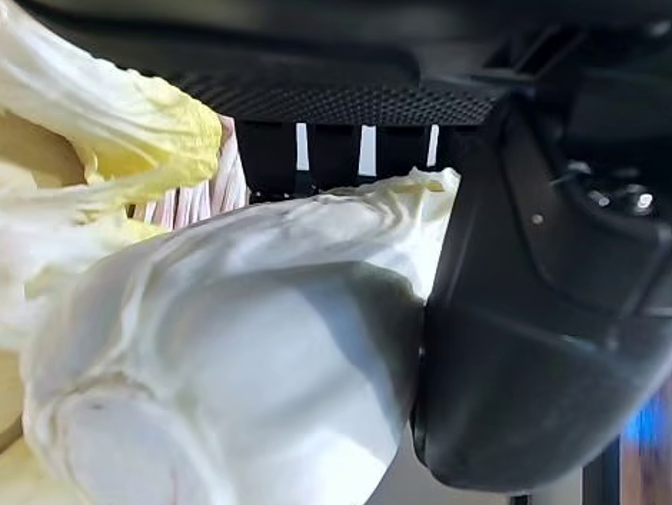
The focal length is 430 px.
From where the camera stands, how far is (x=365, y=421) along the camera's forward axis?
0.071m

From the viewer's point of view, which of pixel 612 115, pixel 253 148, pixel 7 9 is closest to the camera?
pixel 612 115

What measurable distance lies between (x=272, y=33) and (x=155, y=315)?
0.148ft

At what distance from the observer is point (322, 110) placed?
87 mm

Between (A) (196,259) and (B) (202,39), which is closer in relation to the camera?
(B) (202,39)

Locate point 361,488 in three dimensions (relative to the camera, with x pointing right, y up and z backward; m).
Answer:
(0.004, -0.040, -0.073)

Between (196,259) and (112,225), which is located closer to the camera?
(196,259)

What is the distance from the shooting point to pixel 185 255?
7.6 cm

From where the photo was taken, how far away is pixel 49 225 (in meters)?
0.258

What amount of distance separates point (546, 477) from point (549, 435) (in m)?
0.013

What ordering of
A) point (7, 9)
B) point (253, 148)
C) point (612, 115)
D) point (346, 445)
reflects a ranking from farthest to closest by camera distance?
point (7, 9) > point (253, 148) > point (346, 445) > point (612, 115)

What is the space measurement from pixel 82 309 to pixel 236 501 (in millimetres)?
40

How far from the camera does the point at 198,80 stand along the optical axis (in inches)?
2.86

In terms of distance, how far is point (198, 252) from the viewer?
0.251ft

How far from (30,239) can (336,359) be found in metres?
0.237

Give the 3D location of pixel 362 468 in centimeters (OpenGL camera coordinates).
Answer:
(0.5, -3.6, -7.2)

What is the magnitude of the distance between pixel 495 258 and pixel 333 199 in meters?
0.052

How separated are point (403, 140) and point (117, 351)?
0.294 feet

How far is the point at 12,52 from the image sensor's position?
0.228 m

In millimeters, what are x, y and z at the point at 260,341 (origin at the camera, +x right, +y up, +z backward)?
(-11, -14, -67)

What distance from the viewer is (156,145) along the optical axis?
319mm

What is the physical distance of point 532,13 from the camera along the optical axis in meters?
0.044

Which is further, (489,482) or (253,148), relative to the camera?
(253,148)
